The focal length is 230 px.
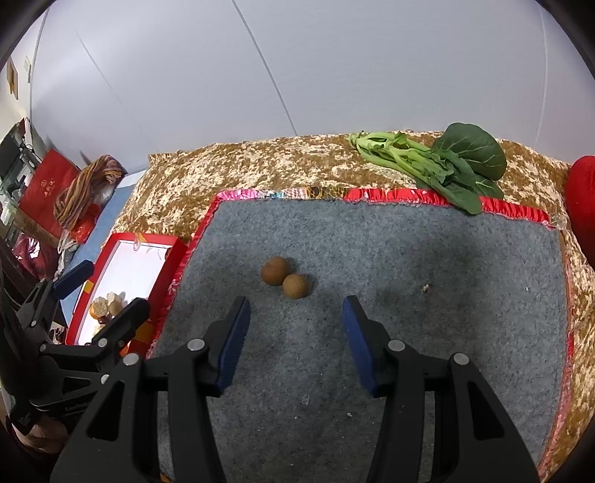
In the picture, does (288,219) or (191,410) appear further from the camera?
(288,219)

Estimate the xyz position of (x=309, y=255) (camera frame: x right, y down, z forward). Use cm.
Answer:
(1.2, 0.8, 19.0)

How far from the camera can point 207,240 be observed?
9.28 inches

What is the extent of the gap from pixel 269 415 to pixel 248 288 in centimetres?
10.8

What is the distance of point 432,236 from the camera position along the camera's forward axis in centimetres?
15.3

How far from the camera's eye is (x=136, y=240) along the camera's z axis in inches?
11.15

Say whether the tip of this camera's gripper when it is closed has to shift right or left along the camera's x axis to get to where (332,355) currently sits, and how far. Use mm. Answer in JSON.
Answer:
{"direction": "right", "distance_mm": 24}

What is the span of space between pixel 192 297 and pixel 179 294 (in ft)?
0.064

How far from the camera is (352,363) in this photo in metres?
0.137

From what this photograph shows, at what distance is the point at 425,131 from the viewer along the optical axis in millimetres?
217

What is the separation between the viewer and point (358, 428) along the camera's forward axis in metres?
0.108

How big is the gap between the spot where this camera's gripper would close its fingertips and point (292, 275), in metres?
0.045

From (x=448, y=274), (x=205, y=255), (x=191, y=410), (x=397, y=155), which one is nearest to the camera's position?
(x=191, y=410)

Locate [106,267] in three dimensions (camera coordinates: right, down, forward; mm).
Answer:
(-343, 40, 312)

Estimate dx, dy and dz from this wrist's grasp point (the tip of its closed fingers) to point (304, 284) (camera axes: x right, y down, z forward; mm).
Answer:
(5, -8, 39)

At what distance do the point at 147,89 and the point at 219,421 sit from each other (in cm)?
48.6

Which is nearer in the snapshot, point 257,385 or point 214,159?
point 257,385

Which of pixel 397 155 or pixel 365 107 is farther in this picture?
pixel 365 107

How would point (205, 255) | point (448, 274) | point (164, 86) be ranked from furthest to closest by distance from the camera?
point (164, 86)
point (205, 255)
point (448, 274)

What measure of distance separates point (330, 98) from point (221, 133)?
0.632 feet

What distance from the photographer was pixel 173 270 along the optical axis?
22.5cm

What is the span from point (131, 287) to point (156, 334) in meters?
0.111

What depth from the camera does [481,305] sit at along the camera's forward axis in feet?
0.386

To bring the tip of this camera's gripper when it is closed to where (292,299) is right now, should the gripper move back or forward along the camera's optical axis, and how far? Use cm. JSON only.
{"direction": "forward", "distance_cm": 4.7}

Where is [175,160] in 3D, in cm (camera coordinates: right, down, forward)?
(-24.5, -17.4, 40.1)

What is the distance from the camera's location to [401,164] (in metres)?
0.197

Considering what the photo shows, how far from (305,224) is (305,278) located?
5.5cm
